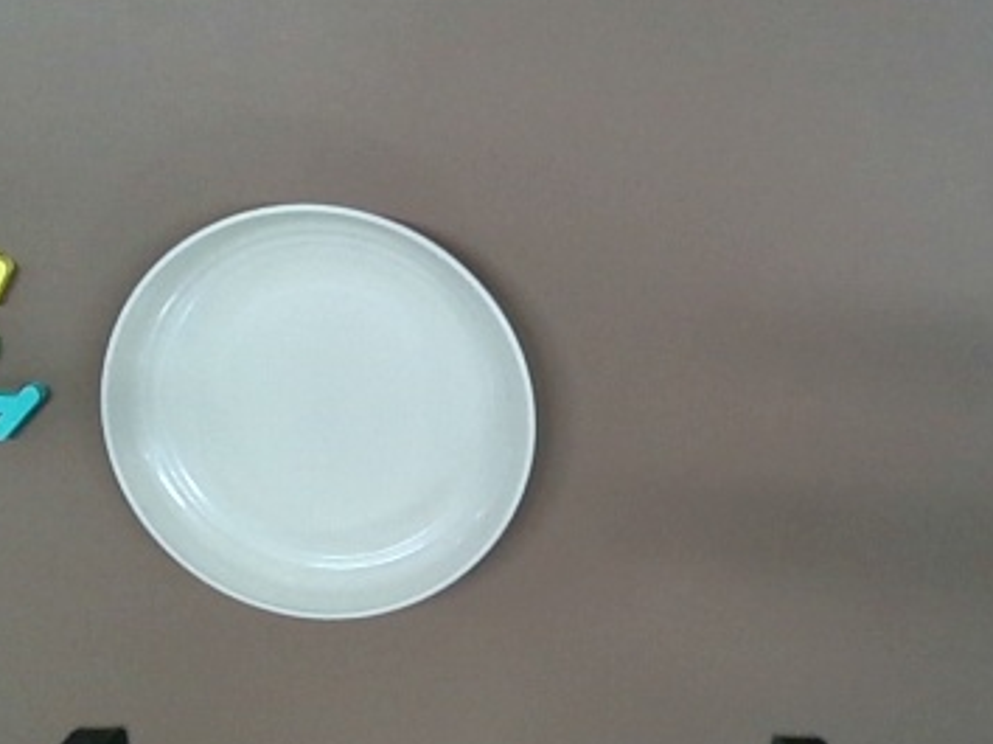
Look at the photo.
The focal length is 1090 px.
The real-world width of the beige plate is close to twenty centimetres.
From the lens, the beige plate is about fifty-two centimetres away.
